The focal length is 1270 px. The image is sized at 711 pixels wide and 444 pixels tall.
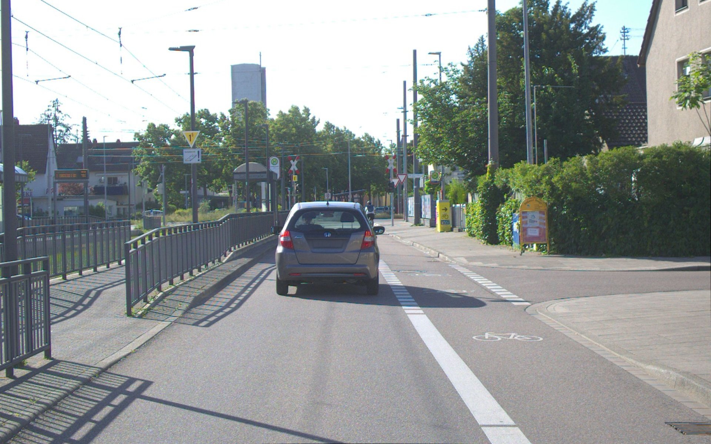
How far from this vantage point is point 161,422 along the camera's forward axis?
8807 millimetres

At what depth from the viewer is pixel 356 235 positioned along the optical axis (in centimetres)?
1950

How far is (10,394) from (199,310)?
7.64m

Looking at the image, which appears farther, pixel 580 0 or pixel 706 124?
pixel 580 0

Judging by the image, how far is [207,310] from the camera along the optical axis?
57.7 feet

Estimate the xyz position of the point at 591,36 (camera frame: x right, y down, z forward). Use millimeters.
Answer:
(9060, -6841, 48305)

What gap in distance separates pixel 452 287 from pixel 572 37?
28199 millimetres

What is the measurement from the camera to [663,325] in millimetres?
15032

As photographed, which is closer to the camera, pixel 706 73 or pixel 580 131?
pixel 706 73

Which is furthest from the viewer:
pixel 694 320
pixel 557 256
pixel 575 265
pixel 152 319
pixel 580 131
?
pixel 580 131

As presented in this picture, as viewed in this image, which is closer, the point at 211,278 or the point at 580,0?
the point at 211,278

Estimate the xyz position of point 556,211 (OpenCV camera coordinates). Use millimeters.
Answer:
(5187, -153, 32452)

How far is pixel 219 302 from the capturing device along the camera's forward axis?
62.5ft

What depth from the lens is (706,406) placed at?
9.75 m

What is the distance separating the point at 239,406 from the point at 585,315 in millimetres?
8251

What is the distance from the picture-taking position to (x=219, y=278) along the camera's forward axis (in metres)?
23.3

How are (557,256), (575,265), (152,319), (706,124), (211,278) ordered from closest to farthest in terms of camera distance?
1. (152,319)
2. (211,278)
3. (575,265)
4. (557,256)
5. (706,124)

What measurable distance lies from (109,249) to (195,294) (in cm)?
636

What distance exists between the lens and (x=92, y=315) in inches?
672

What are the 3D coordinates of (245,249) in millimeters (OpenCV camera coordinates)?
(-2781, 835, 32749)

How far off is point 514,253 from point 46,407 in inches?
966

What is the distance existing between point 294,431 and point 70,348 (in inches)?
213

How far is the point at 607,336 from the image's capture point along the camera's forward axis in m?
14.3
